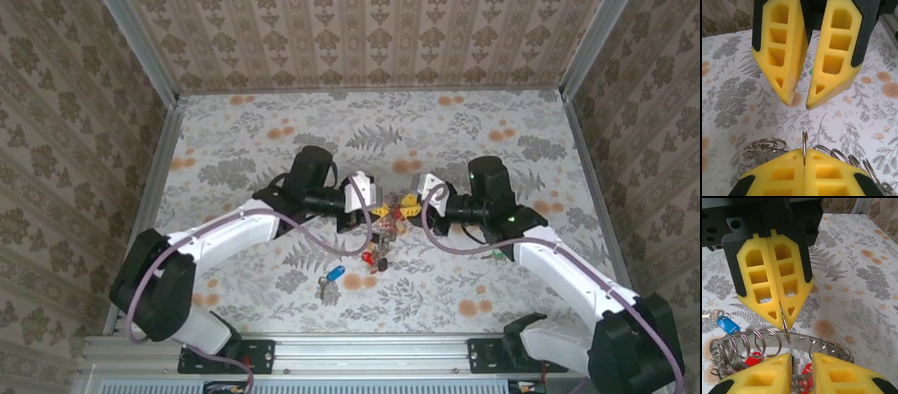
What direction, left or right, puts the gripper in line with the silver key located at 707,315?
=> To grasp the silver key located at 707,315, the jaws have to slide left.
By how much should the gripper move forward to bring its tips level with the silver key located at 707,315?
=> Moving straight along its axis, the tool tip reaches the level of the silver key located at 707,315 after 19.4 cm.
